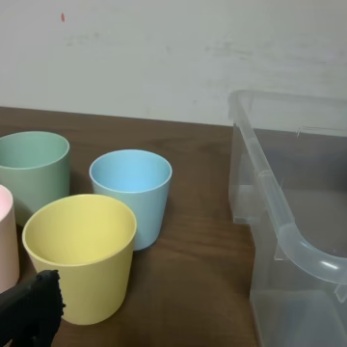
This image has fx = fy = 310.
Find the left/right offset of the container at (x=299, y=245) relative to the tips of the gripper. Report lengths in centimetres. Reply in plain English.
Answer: 5.1 cm to the right, approximately.
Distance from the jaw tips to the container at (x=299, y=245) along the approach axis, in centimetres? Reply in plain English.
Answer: Something like 6.0 cm.
